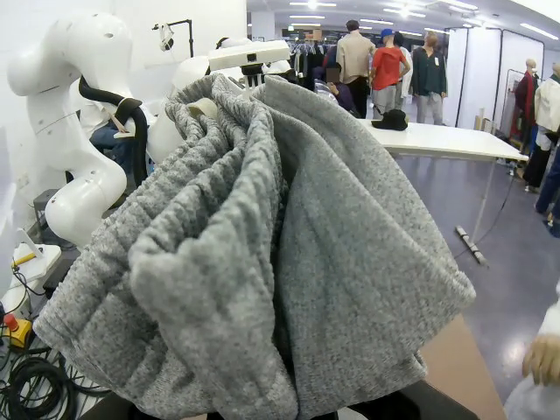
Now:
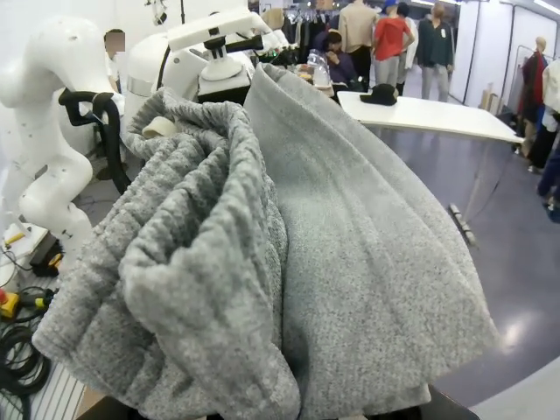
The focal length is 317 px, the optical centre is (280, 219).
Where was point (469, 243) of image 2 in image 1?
[479, 263]
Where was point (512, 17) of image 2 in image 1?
[500, 41]
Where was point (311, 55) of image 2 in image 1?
[317, 84]
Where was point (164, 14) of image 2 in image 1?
[171, 39]
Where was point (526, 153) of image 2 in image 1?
[521, 174]
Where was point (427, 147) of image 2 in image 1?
[423, 175]
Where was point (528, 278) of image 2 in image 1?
[539, 291]
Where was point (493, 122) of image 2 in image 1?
[495, 142]
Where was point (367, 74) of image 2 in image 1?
[364, 105]
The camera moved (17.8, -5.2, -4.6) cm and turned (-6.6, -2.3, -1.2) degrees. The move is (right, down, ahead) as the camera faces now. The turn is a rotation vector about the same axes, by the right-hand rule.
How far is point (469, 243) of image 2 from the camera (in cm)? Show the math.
Same point in image 1: (479, 263)
Lens distortion: too large to triangulate
Estimated depth ≈ 204.0 cm
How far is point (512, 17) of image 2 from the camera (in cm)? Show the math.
Same point in image 1: (500, 41)
Lens distortion: too large to triangulate
Estimated depth ≈ 322.6 cm
